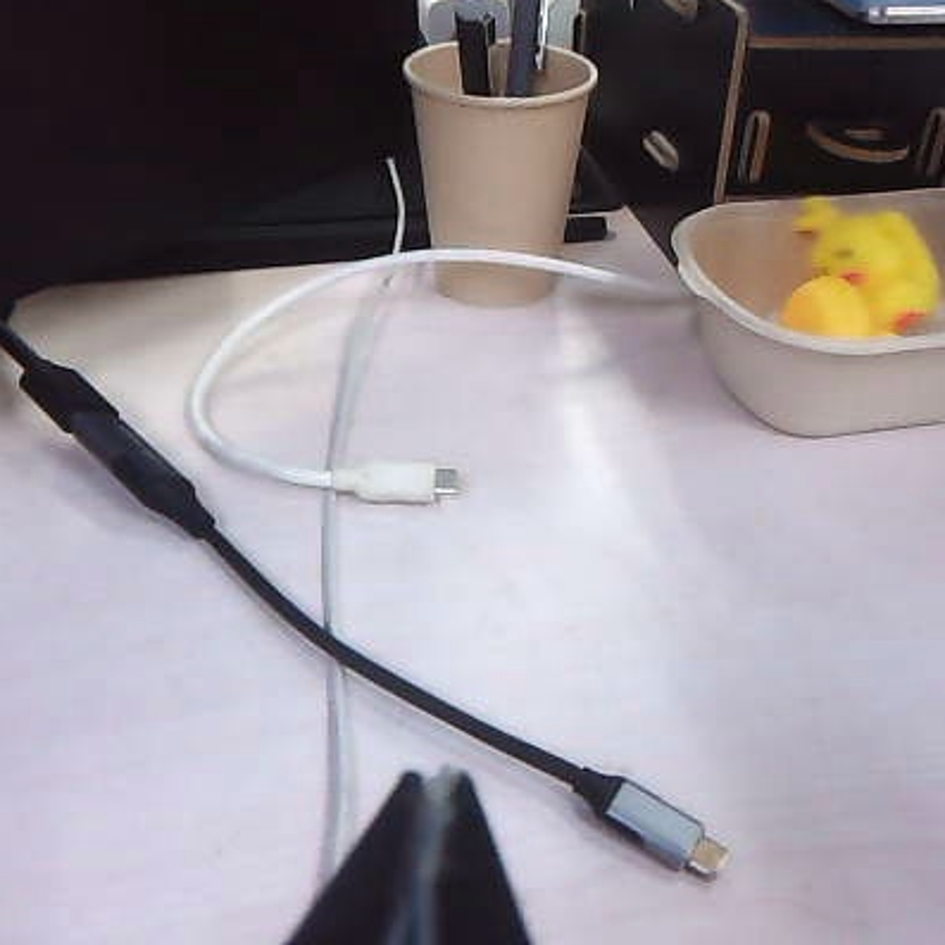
how far do I still have to push forward to be even with the yellow duck doll
(A) 30.9 cm (B) 20.7 cm
(A)
Is the yellow duck doll positioned to the left or right of the gripper in this frame?
(A) left (B) right
(B)
